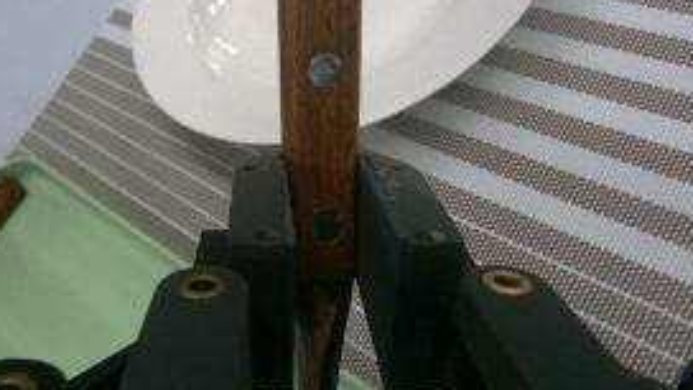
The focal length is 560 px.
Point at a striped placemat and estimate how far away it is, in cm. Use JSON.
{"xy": [615, 149], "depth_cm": 20.6}
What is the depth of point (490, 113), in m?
0.232
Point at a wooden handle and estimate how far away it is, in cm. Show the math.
Location: (307, 93)
Opposite edges: (281, 94), (357, 94)
Size in pixels = 357 - 281 = 76 px
True size ≈ 1.2 cm
Depth = focal length * true size / size in pixels = 560 * 1.2 / 76 = 8.8 cm
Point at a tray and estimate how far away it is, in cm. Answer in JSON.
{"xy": [47, 302], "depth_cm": 28.6}
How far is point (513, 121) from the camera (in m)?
0.226
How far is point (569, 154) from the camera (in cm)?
21.2
